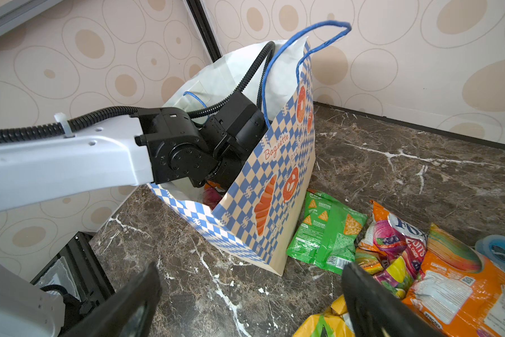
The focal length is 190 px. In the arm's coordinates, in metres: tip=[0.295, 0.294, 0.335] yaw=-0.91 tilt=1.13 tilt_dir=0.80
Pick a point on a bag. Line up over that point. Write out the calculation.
Bag: at (249, 225)
Going straight down, the gripper lands at: (300, 304)
Error right in the image ≈ -0.030 m
Error up in the image ≈ 0.063 m
Image right, in the arm's axes = (cos(yaw), sin(yaw)) = (cos(-0.91), sin(-0.91)) = (0.614, -0.790)
Image up, in the arm's axes = (-sin(yaw), cos(yaw)) = (0.790, 0.614)
Move = error right × image right + error up × image up = -0.030 × (0.614, -0.790) + 0.063 × (0.790, 0.614) = (0.031, 0.062) m
New position = tip + move = (0.295, 0.294) + (0.031, 0.062) = (0.326, 0.356) m
Length of the move = √(0.031² + 0.062²) = 0.069 m
Lined up to begin with (within 0.02 m)? 0.069 ≥ 0.02, so no
